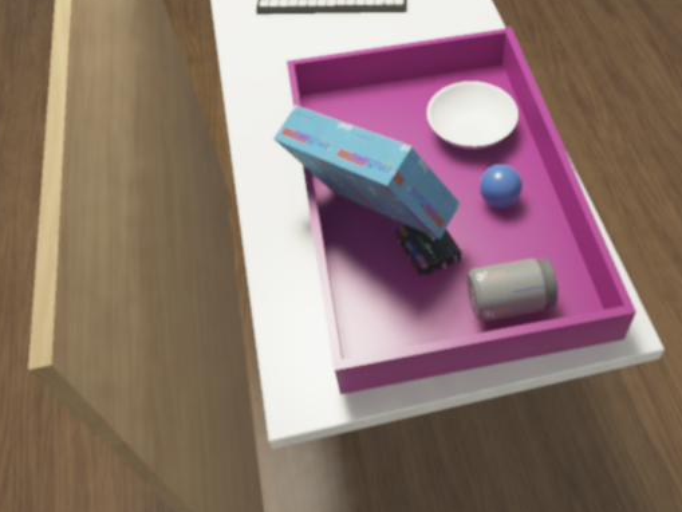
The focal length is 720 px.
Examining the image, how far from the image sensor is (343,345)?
3.292 feet

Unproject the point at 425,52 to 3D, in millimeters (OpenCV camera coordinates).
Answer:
(150, -358, 1263)

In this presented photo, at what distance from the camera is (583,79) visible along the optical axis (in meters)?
2.451

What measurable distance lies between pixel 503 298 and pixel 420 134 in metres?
0.390

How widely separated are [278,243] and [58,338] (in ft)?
1.497

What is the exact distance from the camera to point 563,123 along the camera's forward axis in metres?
2.338

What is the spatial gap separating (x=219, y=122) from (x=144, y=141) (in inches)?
49.12

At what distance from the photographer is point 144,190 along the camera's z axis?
3.914 ft

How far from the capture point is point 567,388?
1.802 m

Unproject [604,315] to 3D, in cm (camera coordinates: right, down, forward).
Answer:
(34.3, 7.8, 90.5)

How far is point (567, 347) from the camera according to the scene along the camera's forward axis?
956 millimetres

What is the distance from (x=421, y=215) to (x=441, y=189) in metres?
0.047

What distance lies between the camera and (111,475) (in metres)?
1.809

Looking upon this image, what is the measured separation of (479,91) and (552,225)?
291 millimetres

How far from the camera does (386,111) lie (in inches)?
49.68

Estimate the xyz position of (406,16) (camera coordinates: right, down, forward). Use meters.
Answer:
(0.131, -0.471, 1.415)

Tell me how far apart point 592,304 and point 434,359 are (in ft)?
0.844

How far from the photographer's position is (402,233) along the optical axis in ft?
3.512
